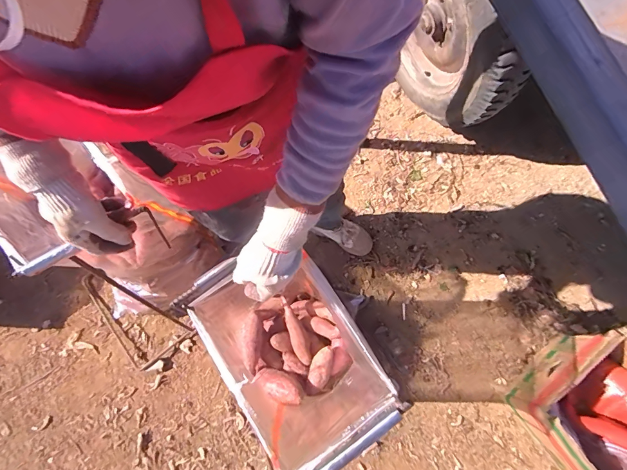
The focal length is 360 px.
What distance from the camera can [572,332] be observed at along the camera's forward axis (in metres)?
1.079

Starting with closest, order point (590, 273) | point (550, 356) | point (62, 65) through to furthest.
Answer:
point (62, 65) < point (550, 356) < point (590, 273)

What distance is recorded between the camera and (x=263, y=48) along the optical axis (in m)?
0.230

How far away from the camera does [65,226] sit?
43.6cm

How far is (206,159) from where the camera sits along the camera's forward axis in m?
0.497

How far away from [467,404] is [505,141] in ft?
3.097

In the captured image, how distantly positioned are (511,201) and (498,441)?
29.86 inches

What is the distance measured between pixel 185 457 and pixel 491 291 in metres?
1.051

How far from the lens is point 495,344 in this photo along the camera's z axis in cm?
111.0

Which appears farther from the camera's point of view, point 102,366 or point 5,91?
point 102,366

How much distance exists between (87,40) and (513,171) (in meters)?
1.373

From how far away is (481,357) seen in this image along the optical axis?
3.625 ft

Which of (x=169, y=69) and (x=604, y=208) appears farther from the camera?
(x=604, y=208)

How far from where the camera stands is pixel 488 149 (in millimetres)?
1404

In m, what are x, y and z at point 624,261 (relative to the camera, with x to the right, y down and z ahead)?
(0.993, 0.083, 1.150)

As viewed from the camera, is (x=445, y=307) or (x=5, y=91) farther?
(x=445, y=307)

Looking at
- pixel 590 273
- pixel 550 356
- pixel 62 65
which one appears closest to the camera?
pixel 62 65

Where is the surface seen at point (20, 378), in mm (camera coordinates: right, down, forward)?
(-914, 450, 1124)

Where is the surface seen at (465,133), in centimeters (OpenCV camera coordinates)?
(58.2, -38.7, 137.5)

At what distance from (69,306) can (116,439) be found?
0.445m

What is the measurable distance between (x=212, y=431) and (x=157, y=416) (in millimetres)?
174

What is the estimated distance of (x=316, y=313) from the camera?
984 millimetres

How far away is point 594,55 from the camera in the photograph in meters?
0.320
